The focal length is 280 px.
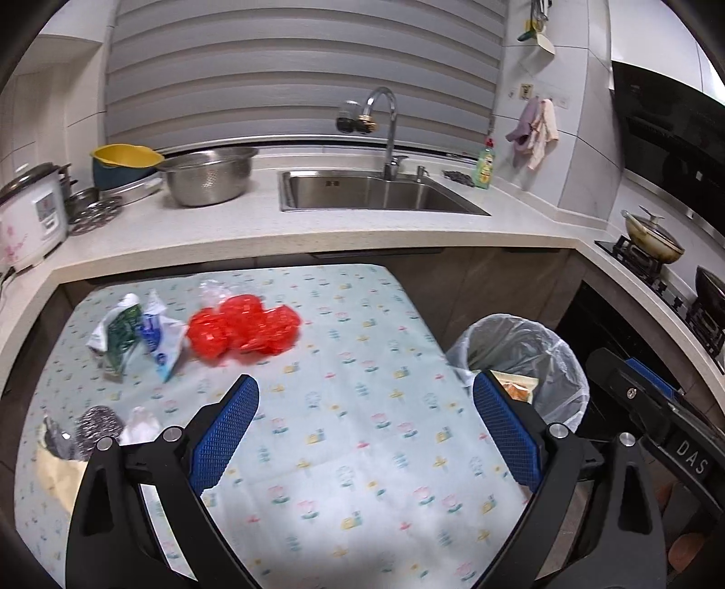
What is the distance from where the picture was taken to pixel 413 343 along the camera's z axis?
1.252 feet

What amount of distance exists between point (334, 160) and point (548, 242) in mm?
787

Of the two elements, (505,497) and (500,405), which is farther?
(505,497)

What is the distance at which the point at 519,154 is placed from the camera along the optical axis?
90.1 cm

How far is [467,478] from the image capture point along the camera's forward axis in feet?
0.74

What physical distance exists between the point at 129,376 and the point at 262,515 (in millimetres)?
256

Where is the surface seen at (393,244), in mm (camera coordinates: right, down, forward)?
(60, -99, 555)

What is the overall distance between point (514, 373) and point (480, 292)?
31.7cm

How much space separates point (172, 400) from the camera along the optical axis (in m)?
0.26

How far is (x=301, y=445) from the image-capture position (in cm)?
24.7

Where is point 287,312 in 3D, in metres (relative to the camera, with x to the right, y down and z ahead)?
(-0.095, 0.023, 0.340)

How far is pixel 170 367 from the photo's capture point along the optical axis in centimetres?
27.5

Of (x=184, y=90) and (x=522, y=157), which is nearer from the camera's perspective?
(x=184, y=90)

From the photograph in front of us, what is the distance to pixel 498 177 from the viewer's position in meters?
1.10

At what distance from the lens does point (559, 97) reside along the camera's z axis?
26.12 inches

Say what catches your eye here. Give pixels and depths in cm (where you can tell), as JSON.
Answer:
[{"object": "red mesh netting", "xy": [245, 329]}, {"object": "flower-print tablecloth", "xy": [363, 453], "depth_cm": 24.8}, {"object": "steel wool scrubber", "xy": [98, 428]}, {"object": "lined trash bin", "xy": [558, 358], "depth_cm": 40.1}, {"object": "white crumpled scrap", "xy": [141, 426], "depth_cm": 19.6}]

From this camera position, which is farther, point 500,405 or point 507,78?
point 507,78

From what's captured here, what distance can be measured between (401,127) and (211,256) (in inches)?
36.07
